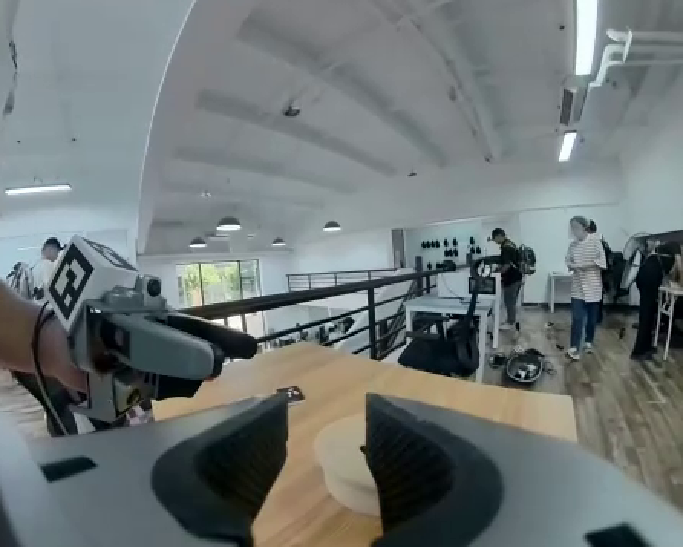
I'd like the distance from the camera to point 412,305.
7.1 ft or so.
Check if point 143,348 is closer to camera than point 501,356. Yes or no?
yes
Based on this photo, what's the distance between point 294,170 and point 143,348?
roughly 18.9 ft
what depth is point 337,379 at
2.6 ft from the camera.
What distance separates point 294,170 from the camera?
Roughly 17.1 ft.
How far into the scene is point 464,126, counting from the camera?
11.7 ft from the camera.
